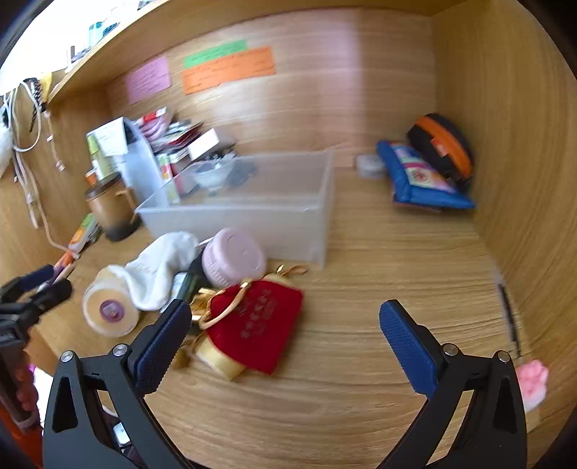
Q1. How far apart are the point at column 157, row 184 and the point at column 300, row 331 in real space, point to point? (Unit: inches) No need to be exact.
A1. 16 in

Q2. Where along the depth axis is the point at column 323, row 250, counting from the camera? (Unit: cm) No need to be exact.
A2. 23 cm

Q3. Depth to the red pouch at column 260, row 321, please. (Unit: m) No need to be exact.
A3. 0.16 m

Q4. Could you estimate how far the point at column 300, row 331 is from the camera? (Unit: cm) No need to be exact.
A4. 18 cm

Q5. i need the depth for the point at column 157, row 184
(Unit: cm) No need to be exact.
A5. 40 cm

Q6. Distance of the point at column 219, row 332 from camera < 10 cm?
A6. no

